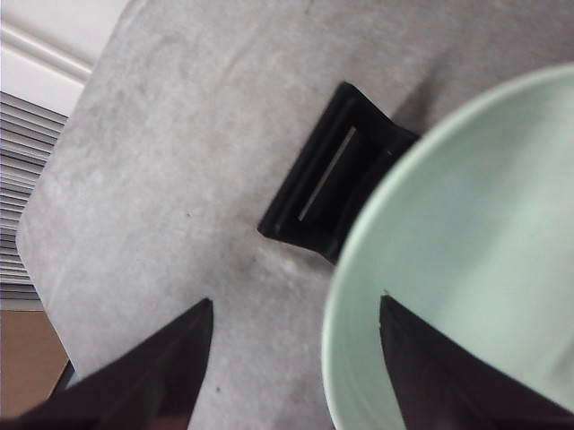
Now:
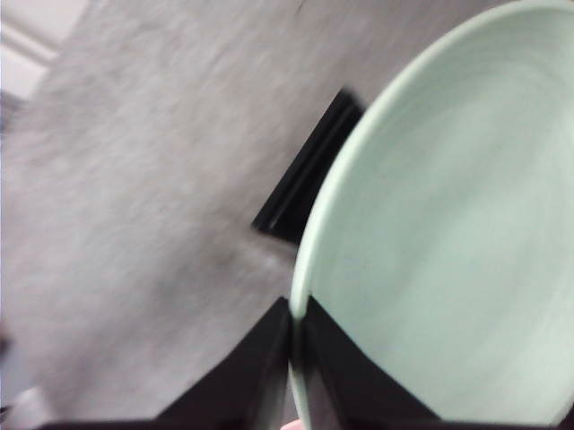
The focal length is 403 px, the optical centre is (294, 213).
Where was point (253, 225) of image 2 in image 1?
[260, 230]
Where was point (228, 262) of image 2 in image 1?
[248, 267]
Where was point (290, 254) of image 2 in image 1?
[309, 257]
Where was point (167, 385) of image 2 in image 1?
hidden
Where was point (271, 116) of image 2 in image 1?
[284, 118]
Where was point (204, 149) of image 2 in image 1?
[223, 155]
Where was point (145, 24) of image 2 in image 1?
[167, 37]
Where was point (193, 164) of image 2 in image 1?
[213, 171]
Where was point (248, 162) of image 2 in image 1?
[264, 166]
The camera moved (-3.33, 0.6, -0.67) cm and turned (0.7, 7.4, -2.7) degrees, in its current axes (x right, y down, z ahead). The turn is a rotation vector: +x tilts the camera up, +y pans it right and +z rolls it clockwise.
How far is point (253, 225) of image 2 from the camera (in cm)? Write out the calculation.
Same point in image 1: (260, 230)
Lens distortion: small
Without the rotation = (260, 230) rotated by (-0.7, -7.4, 2.7) degrees = (206, 232)
Parallax in x = 206 - 253 = -47 px
Pixels from centre = 206 - 294 = -88 px
Depth = (focal length * move right - pixels from centre * move ahead) / parallax = (403 * (-3.33) - (-88) * (-0.67)) / (-47) = (-1341.99 - 58.96) / (-47) = -1400.95 / (-47) = 29.8 cm
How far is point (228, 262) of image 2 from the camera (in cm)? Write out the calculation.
Same point in image 1: (248, 267)
Lens distortion: small
Without the rotation = (248, 267) rotated by (-0.7, -7.4, 2.7) degrees = (191, 270)
Parallax in x = 191 - 228 = -37 px
Pixels from centre = 191 - 294 = -103 px
Depth = (focal length * move right - pixels from centre * move ahead) / parallax = (403 * (-3.33) - (-103) * (-0.67)) / (-37) = (-1341.99 - 69.01) / (-37) = -1411 / (-37) = 38.1 cm
